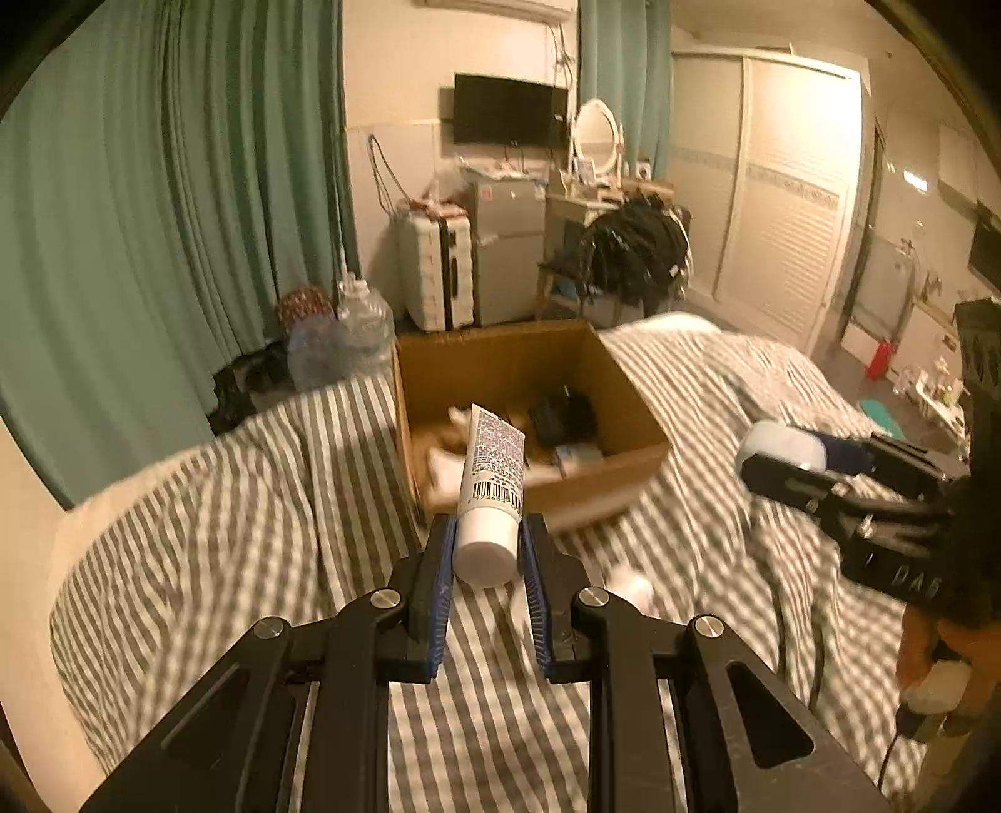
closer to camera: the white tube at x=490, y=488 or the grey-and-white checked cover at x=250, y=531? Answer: The closer one is the white tube.
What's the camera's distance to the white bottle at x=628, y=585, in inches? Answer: Depth: 11 in.
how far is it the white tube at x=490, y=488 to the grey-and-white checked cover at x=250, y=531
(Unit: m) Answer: Looks like 0.24 m.
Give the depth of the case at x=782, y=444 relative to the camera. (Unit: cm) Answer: Its depth is about 14 cm.
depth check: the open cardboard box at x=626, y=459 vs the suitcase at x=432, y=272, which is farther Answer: The suitcase is the more distant one.
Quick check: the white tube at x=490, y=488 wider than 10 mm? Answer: yep
